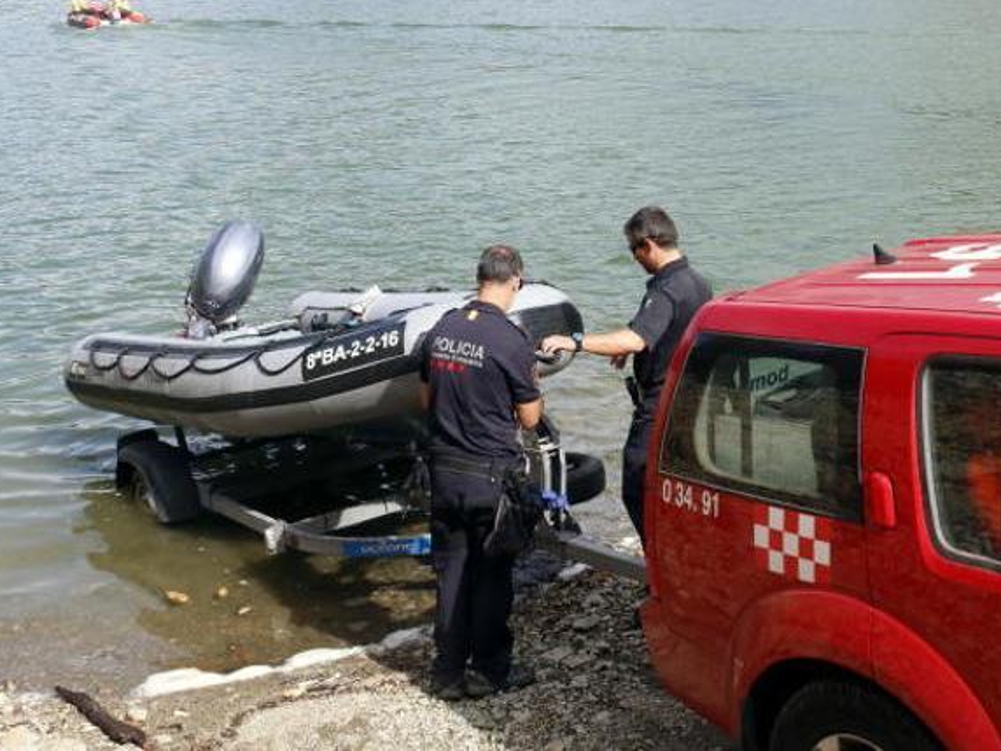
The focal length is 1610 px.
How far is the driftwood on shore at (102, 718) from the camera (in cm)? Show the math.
Endpoints: (54, 687), (148, 749)
True size ~ 45.4 cm
Apparent size = sqrt((148 - 54)**2 + (749 - 687)**2) = 113 px
Distance = focal length * true size / apparent size = 1610 * 45.4 / 113 = 646.8 cm
